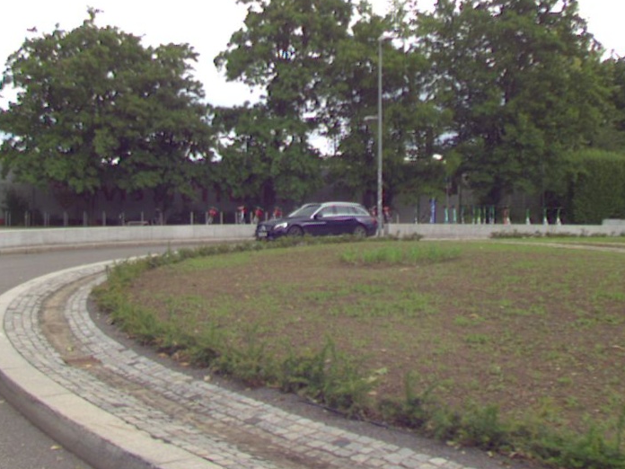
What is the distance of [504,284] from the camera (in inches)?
417

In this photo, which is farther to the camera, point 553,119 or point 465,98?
point 465,98

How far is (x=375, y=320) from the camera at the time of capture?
894 cm

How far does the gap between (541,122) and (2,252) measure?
3345 cm

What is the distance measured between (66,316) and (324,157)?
42.3 meters

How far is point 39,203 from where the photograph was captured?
169 ft

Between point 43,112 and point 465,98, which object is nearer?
point 43,112

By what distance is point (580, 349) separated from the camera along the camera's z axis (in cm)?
708

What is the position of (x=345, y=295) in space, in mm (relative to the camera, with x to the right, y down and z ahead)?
(377, 695, 10756)

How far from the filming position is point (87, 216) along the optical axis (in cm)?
4890

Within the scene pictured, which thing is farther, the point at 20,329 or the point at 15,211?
the point at 15,211

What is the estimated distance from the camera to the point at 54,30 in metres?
48.0

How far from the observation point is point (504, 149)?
160ft

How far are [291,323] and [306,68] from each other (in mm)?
40763

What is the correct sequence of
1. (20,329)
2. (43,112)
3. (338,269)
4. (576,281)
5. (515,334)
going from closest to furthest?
(515,334) < (20,329) < (576,281) < (338,269) < (43,112)

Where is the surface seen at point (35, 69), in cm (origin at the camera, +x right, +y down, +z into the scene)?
(-1449, -837, 4556)

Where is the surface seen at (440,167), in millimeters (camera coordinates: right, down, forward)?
(6756, -3496, 48352)

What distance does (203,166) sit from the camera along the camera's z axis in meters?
48.4

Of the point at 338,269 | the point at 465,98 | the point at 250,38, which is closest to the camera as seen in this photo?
the point at 338,269

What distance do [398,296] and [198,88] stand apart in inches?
1583

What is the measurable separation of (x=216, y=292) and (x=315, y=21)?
36994 mm

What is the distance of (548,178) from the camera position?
4958 centimetres

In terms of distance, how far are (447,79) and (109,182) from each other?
21.6 metres
